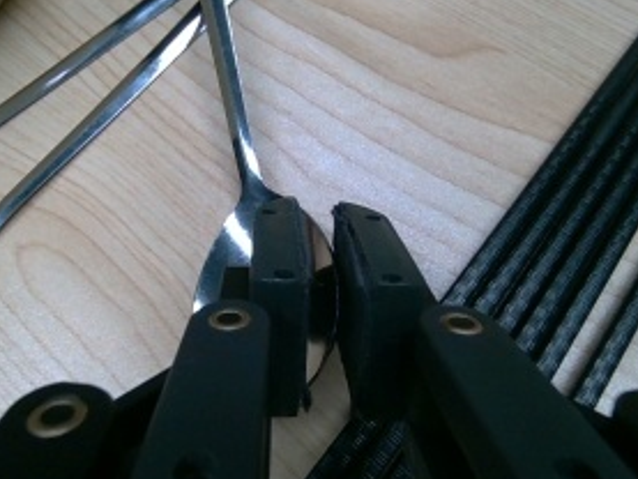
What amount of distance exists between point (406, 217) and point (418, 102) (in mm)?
35

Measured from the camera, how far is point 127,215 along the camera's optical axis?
0.125m

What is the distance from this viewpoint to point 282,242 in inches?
3.37

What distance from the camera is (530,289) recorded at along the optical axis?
0.116 meters

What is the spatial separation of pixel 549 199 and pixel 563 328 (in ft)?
0.103

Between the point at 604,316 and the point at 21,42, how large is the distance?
0.178 m

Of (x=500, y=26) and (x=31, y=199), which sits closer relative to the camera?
(x=31, y=199)

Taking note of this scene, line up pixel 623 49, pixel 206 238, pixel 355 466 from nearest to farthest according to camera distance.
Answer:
pixel 355 466, pixel 206 238, pixel 623 49

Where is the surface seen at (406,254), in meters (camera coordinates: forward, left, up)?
(0.084, -0.014, -0.002)

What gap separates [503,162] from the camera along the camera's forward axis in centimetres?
13.1

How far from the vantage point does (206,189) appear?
0.420ft

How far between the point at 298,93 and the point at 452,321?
0.088 meters

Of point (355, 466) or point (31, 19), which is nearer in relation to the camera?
point (355, 466)

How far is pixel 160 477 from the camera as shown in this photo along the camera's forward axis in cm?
4.6

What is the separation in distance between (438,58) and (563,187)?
50 mm

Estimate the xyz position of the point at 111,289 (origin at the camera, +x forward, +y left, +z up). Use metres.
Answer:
(0.117, 0.050, -0.012)

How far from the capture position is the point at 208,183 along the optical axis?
0.422 feet

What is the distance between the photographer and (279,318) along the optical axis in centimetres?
7.6

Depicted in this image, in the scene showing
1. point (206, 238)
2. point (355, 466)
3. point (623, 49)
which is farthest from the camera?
point (623, 49)

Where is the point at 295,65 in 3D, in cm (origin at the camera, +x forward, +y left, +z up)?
(14.4, 0.7, 5.0)

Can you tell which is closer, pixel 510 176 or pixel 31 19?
pixel 510 176

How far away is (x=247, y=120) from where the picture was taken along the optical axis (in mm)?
136
